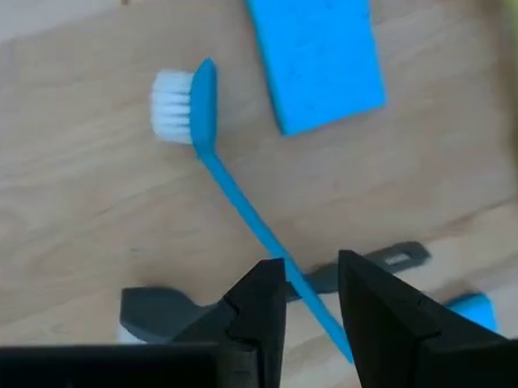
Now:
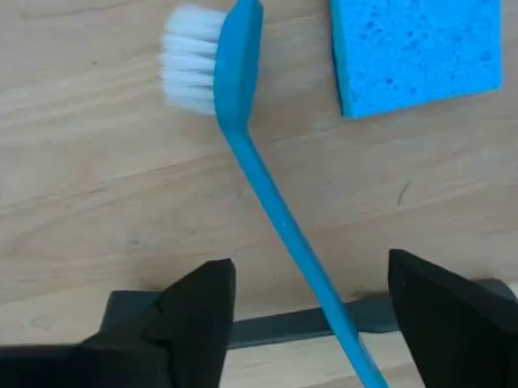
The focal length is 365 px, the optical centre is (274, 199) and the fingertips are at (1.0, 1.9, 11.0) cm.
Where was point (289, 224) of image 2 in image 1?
[256, 219]
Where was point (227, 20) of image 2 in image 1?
[194, 78]
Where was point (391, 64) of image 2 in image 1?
[311, 94]
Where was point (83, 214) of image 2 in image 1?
[90, 233]
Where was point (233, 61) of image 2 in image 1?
[202, 104]
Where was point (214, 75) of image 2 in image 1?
[190, 116]
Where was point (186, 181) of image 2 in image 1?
[172, 196]
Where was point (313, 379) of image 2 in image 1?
[293, 341]
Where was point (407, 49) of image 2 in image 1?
[320, 83]
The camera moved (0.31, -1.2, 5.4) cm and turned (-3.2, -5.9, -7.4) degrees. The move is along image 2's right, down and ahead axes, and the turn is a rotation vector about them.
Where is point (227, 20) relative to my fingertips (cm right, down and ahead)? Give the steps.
In image 1: (194, 78)
Lens distortion: small
Without the rotation = (194, 78) rotated by (3.2, 5.9, 7.4) degrees = (249, 50)
Shift in y = 50 − 20 = 30 px
Pixels from centre = 50 − 199 = -149 px
Depth = (focal length × move down − pixels from centre × move ahead) ÷ shift = (365 × (-1.2) − (-149) × 5.4) ÷ 30 = (-438 − (-804.6)) ÷ 30 = 366.6 ÷ 30 = 12.2 cm
Right of the camera = (x − centre x) × depth ÷ focal length = (227 − 274) × 12.2 ÷ 365 = -1.6 cm
Down from the camera = (y − centre y) × depth ÷ focal length = (20 − 199) × 12.2 ÷ 365 = -6.0 cm
Offset = (right, down, depth) − fingertips = (-1.6, -6.0, 12.2) − (1.0, 1.9, 11.0) = (-2.6, -7.9, 1.2) cm
Between the fingers? no
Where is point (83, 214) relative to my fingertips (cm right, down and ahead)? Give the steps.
In image 1: (90, 233)
Lens distortion: small
Without the rotation = (90, 233) rotated by (3.2, 5.9, 7.4) degrees = (134, 191)
Shift in x = 134 − 83 = 51 px
Pixels from centre = 134 − 274 = -140 px
Depth = (focal length × move right − pixels from centre × move ahead) ÷ shift = (365 × 0.31 − (-140) × 5.4) ÷ 51 = (113.15 − (-756)) ÷ 51 = 869.15 ÷ 51 = 17.0 cm
Right of the camera = (x − centre x) × depth ÷ focal length = (83 − 274) × 17.0 ÷ 365 = -8.9 cm
Down from the camera = (y − centre y) × depth ÷ focal length = (214 − 199) × 17.0 ÷ 365 = 0.7 cm
Offset = (right, down, depth) − fingertips = (-8.9, 0.7, 17.0) − (1.0, 1.9, 11.0) = (-9.9, -1.2, 6.0) cm
Between the fingers? no
